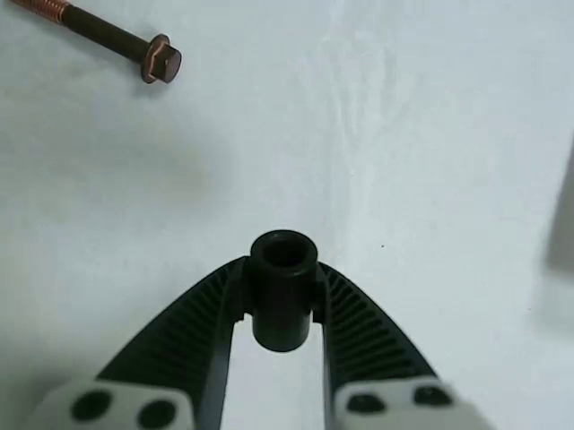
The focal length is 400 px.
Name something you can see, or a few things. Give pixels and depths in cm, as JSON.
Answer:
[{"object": "black sleeve", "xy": [284, 290], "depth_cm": 12.0}, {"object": "dark-headed bolt", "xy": [100, 34], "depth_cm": 16.0}]

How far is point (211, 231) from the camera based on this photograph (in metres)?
0.187

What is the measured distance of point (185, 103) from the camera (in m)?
0.176

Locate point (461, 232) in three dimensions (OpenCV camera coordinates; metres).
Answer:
(0.080, 0.008, 0.195)

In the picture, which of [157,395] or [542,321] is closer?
[157,395]

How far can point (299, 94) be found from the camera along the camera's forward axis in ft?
0.582

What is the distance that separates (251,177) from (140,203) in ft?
0.169

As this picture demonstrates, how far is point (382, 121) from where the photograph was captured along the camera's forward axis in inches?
7.17

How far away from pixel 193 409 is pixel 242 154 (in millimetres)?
125

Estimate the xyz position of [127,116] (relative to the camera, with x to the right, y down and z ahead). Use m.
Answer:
(-0.072, -0.043, 0.175)

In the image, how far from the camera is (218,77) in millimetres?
174

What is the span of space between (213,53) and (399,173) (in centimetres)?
9.8

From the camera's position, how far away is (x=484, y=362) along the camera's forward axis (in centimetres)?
20.9

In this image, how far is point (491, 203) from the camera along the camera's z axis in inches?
7.59

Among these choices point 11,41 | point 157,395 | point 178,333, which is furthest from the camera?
point 11,41

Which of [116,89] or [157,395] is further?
[116,89]

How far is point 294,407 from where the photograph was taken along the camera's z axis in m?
0.208

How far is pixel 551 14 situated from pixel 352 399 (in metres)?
0.189
